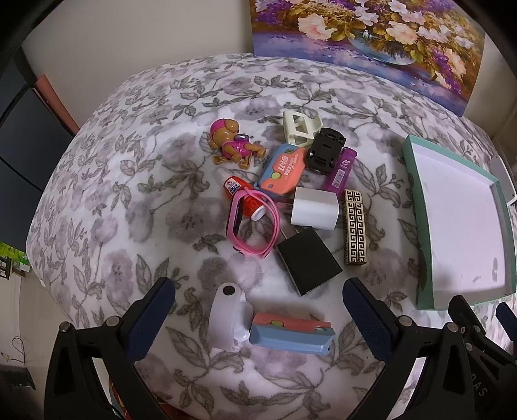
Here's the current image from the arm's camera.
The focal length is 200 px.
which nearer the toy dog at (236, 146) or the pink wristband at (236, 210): the pink wristband
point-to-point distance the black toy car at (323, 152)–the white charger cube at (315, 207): 3.0 inches
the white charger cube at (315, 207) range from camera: 6.7 inches
